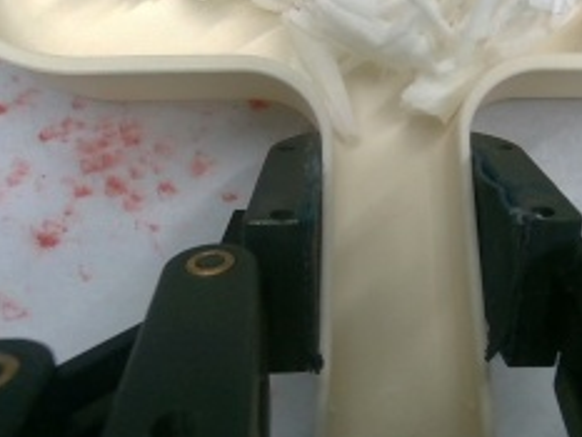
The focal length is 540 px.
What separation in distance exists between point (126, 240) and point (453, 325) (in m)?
0.067

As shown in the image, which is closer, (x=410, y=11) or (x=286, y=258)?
(x=286, y=258)

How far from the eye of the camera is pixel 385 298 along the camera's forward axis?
0.094m

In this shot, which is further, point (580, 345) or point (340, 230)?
point (340, 230)

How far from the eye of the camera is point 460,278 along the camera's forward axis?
8.8cm

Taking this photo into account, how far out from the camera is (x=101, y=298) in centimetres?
11.3

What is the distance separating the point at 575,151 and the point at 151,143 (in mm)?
89

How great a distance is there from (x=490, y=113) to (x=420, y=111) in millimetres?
18

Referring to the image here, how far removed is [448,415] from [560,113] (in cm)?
6.7

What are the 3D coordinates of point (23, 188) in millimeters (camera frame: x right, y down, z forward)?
(-54, -6, 119)

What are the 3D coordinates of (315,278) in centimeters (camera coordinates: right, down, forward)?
(0.4, 0.8, 7.3)

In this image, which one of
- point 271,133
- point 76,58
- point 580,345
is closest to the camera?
point 580,345

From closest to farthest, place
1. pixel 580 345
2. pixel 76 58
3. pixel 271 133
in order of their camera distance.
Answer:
1. pixel 580 345
2. pixel 76 58
3. pixel 271 133

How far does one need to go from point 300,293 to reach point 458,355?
0.035 m

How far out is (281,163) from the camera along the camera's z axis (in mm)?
85

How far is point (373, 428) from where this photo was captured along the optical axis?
0.090 metres

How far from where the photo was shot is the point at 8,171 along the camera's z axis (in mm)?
121

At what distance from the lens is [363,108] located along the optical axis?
102mm

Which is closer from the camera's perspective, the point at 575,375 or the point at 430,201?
the point at 575,375

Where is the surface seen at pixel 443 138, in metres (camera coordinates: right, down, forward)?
(0.028, -0.015, 0.098)

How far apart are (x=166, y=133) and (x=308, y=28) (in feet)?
0.125

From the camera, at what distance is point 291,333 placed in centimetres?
7.2

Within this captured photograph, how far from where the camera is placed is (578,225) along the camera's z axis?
6.5 centimetres
